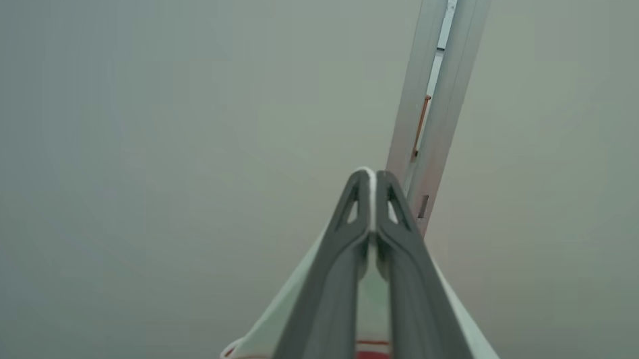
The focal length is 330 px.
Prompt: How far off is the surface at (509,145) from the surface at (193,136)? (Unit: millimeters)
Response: Roughly 391 millimeters.

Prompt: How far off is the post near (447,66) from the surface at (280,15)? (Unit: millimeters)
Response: Roughly 198 millimeters.

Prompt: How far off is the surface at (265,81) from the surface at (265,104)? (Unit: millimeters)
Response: Roughly 27 millimeters.

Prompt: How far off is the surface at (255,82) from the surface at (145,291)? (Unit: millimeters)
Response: Roughly 316 millimeters.

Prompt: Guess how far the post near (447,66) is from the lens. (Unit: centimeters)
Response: I'd say 36.7 centimeters.

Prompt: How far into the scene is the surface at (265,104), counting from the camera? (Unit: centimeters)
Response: Somewhere near 38.7 centimeters.

